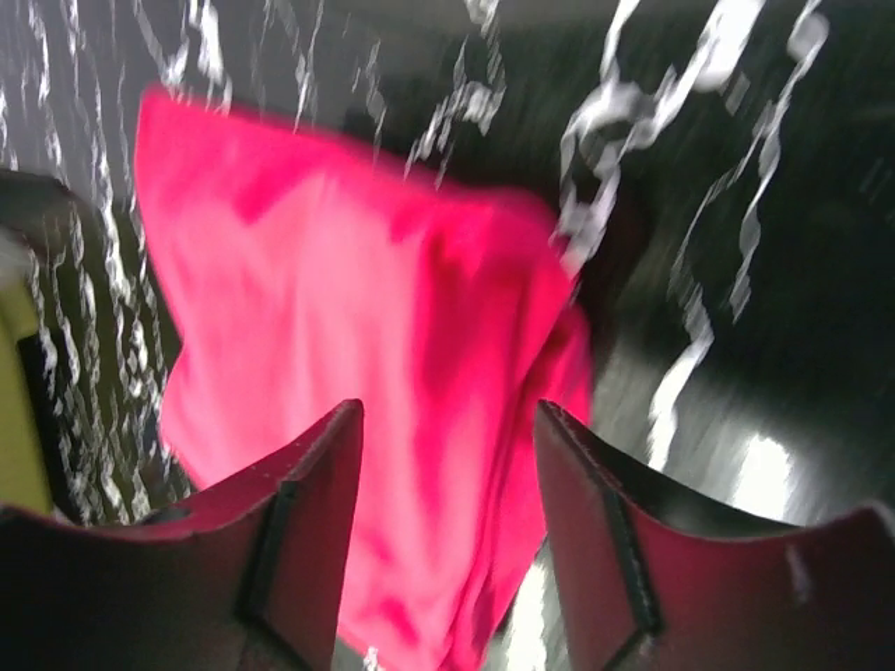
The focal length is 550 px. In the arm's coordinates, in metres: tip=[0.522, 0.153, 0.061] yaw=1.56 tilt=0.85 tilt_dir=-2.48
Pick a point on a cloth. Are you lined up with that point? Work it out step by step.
Cloth: pixel (325, 278)
Where the gripper would land, going straight down: (484, 393)
Offset right in the picture ≈ -0.059 m
Offset up in the picture ≈ 0.031 m
Picture right, in the arm's axes = (cos(yaw), sin(yaw)) = (cos(1.56), sin(1.56)) = (0.011, 1.000)
Picture up, in the arm's axes = (-sin(yaw), cos(yaw)) = (-1.000, 0.011)
Move = offset right × picture right + offset up × picture up = -0.059 × (0.011, 1.000) + 0.031 × (-1.000, 0.011) = (-0.032, -0.059) m
New position = tip + move = (0.522, 0.153) + (-0.032, -0.059) = (0.490, 0.094) m
Distance to move = √((-0.032)² + (-0.059)²) = 0.067 m
Lined up (within 0.02 m)? 0.067 ≥ 0.02, so no
